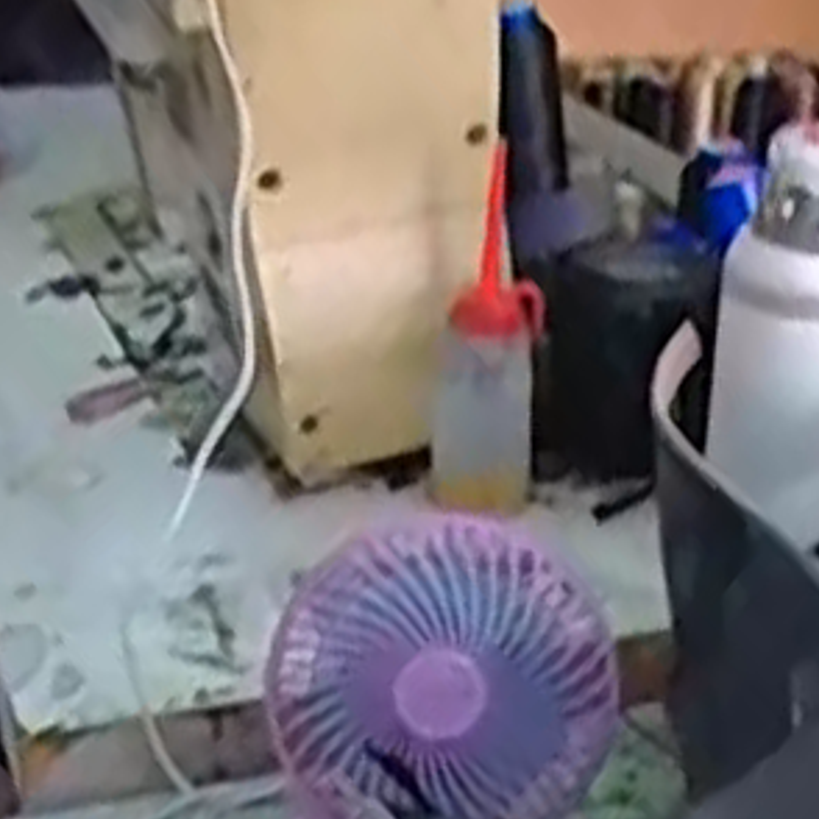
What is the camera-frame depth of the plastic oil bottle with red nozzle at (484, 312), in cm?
93.0
